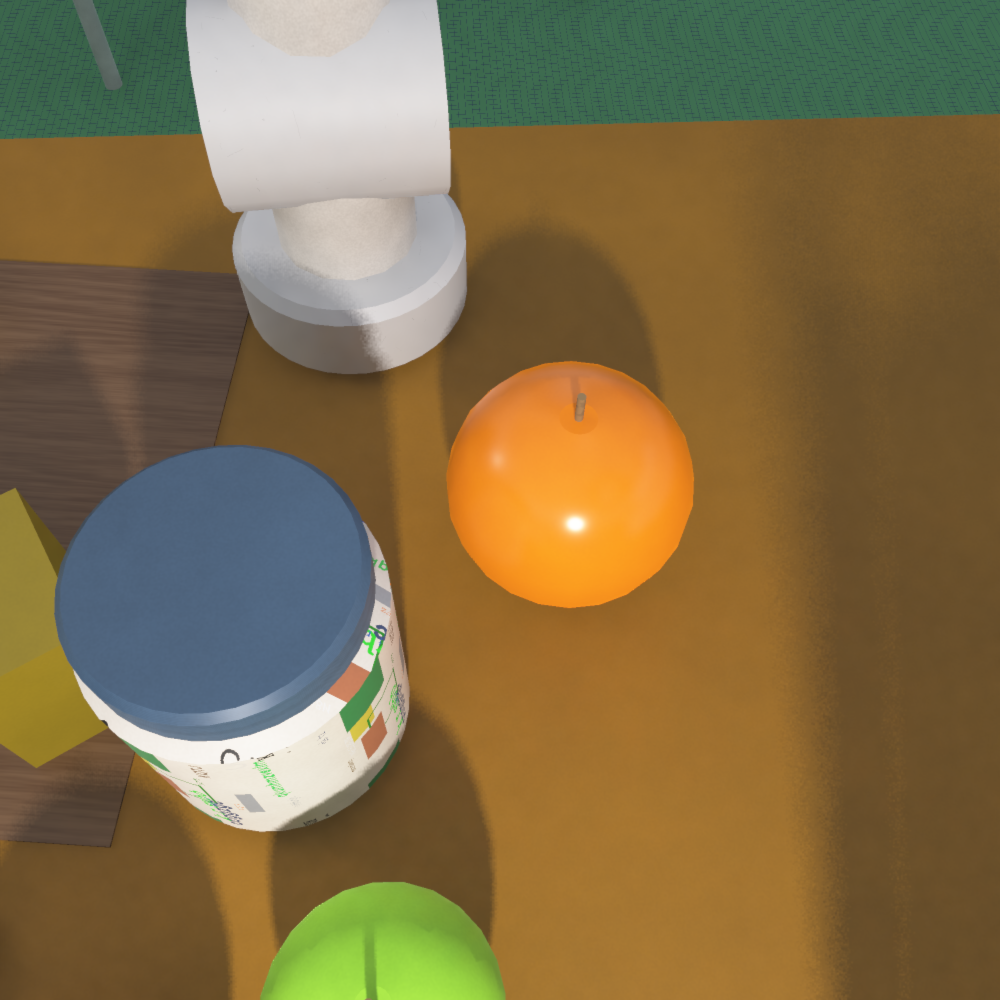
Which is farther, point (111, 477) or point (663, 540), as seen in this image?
point (111, 477)

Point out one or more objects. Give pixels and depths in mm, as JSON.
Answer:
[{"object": "jar", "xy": [238, 634], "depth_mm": 211}]

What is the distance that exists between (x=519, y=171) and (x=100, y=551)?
28.1 cm

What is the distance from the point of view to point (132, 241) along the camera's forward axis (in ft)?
1.32

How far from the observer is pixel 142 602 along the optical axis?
214 mm

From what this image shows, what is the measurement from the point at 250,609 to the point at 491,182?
274mm

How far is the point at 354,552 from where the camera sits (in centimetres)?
22.1

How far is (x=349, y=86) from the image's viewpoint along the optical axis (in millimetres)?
279

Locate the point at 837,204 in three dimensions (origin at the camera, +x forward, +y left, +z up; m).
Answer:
(0.422, -0.149, 0.130)

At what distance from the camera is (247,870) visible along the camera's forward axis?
0.28 meters

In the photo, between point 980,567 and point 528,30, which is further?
point 528,30

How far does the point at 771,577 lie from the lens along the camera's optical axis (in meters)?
0.33

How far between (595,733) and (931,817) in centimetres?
10.3

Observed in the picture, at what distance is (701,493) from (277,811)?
180mm

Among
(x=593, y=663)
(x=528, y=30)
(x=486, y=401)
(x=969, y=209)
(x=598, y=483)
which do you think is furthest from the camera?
(x=528, y=30)

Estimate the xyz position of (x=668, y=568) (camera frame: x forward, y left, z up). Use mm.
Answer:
(328, -58, -23)

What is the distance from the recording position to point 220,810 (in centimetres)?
25.8

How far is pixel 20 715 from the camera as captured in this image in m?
0.26
